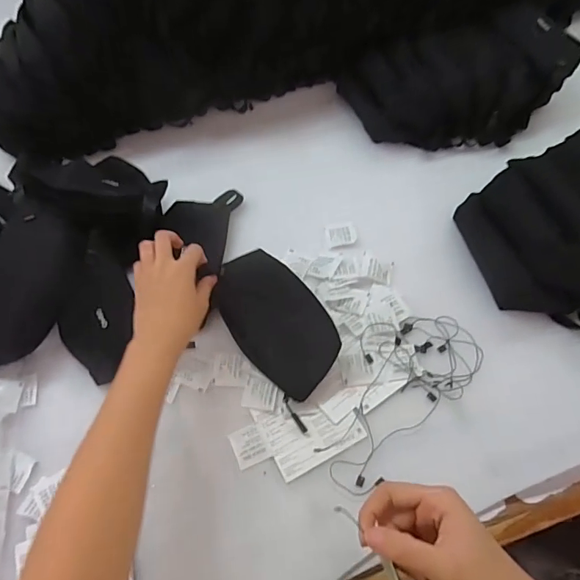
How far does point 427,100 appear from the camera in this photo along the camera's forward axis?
0.68 meters

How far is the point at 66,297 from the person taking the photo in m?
0.55

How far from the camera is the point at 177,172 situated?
2.205 ft

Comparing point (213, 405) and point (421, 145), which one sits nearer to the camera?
point (213, 405)

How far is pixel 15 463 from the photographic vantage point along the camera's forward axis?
1.544 feet

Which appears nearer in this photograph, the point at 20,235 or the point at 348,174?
the point at 20,235

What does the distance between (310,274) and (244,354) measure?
0.449ft

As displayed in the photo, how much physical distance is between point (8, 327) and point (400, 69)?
0.65 m

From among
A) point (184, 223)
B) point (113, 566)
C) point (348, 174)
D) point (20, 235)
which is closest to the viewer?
point (113, 566)

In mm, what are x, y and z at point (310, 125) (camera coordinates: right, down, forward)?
(34, -268, 730)

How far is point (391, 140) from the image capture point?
0.70m

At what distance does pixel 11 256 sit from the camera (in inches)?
20.39

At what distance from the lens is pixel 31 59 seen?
64.1 cm

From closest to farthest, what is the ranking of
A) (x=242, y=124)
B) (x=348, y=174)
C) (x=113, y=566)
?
(x=113, y=566) < (x=348, y=174) < (x=242, y=124)

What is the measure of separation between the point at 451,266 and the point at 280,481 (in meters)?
0.34

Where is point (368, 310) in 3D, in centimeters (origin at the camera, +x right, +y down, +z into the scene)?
(9.7, 2.5, 54.8)

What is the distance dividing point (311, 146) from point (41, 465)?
22.21 inches

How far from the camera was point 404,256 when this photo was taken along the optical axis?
59.6cm

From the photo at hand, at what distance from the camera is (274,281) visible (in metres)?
0.54

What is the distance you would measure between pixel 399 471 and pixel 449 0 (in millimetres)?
724

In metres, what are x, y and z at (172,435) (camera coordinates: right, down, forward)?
(-0.129, 0.160, 0.482)

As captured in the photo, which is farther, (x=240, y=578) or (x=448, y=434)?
(x=448, y=434)

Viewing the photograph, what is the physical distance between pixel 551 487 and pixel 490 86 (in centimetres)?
53.6
